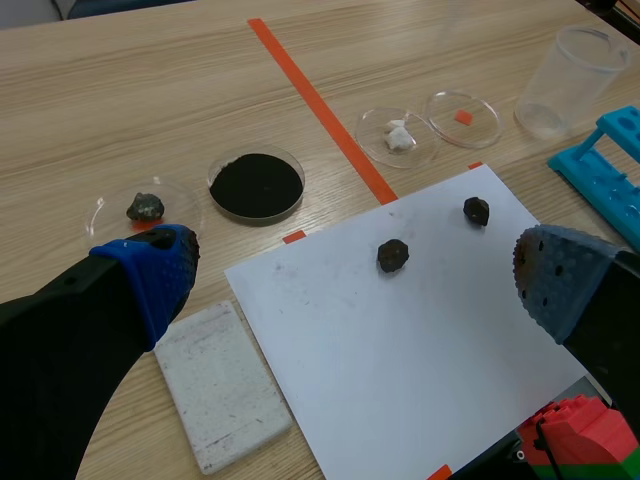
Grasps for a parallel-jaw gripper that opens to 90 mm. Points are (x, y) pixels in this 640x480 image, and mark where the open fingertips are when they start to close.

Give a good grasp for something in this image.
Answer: [[453, 200], [497, 229]]

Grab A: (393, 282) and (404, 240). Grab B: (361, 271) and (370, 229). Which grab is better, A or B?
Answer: A

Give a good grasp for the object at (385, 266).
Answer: [[366, 245], [415, 270]]

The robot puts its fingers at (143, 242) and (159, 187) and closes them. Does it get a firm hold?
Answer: Yes

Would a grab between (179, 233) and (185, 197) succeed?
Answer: No

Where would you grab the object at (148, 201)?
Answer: [[120, 231], [173, 199]]

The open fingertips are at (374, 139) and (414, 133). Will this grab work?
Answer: Yes

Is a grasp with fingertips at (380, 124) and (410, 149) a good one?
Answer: No

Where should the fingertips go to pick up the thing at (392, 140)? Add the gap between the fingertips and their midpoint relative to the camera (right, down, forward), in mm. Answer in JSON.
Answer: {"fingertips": [[373, 139], [414, 133]], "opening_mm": 49, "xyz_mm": [77, -119, 423]}

